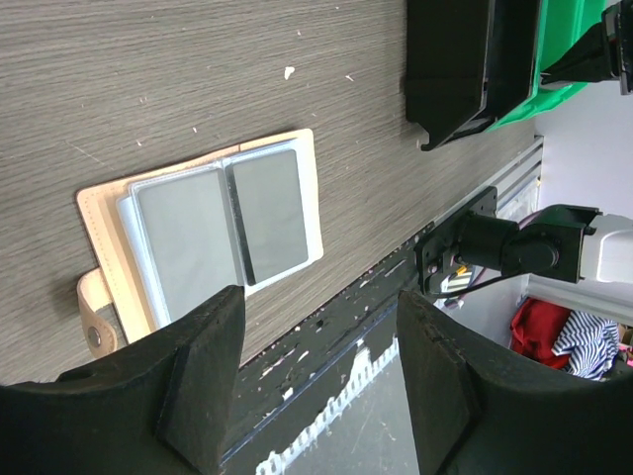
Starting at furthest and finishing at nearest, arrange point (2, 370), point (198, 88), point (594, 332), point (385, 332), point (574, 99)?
point (594, 332) > point (574, 99) > point (385, 332) > point (198, 88) > point (2, 370)

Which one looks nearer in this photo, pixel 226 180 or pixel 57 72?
pixel 57 72

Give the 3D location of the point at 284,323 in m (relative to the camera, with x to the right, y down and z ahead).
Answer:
(-0.025, 0.068, 0.342)

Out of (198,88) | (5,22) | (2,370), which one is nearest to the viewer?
(5,22)

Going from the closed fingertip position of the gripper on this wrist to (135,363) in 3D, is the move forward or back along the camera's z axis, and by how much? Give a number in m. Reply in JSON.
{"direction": "back", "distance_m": 0.070}

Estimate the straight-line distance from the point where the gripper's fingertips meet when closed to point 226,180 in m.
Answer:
0.133

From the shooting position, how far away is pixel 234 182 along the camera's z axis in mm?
262

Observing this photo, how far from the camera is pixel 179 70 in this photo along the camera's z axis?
0.772 feet

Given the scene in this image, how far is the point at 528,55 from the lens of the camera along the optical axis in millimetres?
402

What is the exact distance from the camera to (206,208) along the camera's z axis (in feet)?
0.828

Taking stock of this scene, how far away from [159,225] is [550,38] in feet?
1.691

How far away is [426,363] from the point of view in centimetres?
10.1

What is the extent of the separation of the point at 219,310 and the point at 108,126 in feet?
0.485

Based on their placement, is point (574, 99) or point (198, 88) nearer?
point (198, 88)

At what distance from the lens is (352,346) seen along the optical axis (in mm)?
416

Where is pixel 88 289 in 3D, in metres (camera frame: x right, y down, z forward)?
(-0.118, 0.027, 0.223)

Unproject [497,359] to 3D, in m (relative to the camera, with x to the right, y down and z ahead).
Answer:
(0.034, 0.023, 0.078)

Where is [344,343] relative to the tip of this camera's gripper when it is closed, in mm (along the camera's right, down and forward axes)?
(26, 83, 259)

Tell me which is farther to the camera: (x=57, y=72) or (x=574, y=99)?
(x=574, y=99)

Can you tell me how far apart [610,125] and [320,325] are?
0.572 m

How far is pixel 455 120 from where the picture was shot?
0.359 metres

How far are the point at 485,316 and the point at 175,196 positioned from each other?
58.2 centimetres

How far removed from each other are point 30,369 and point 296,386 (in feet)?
0.691

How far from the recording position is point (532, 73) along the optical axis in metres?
0.404

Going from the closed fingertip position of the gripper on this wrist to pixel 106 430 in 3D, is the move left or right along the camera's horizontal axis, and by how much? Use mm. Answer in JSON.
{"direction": "left", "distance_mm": 28}

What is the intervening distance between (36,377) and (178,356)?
18.0 cm

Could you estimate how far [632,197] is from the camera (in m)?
0.658
